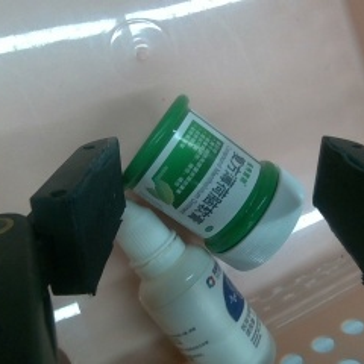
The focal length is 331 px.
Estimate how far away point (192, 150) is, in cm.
10.0
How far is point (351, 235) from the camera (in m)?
0.090
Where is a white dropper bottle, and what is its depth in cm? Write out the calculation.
Position in the image: (200, 292)
Edge pixels: (150, 317), (219, 265)
Span in the image = √((219 - 150)² + (317 - 265)²) = 86 px
True span ≈ 3.0 cm
Distance = focal length · true span / span in the image = 331 · 3.0 / 86 = 11.5 cm
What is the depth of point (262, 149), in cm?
14.5
